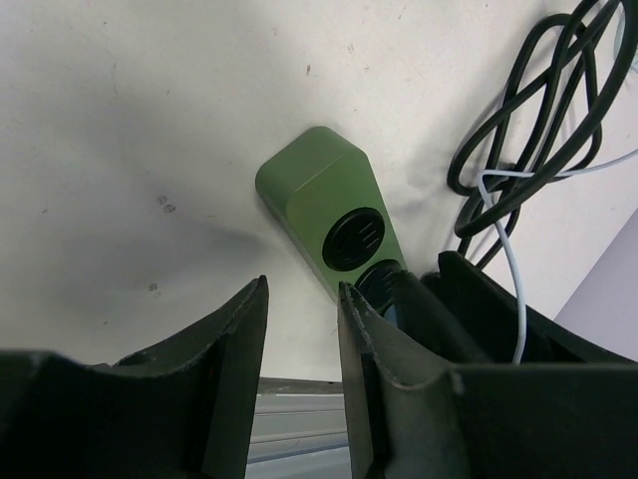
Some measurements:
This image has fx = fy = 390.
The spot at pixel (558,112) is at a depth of 31.5 cm.
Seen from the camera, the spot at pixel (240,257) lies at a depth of 19.7 cm.
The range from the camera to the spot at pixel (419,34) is 19.5 cm.
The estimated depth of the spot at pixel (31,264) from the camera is 14.2 cm.
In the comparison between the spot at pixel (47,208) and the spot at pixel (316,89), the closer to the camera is the spot at pixel (47,208).
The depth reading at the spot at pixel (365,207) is 18.6 cm.
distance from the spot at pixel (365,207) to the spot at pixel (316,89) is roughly 5.8 cm
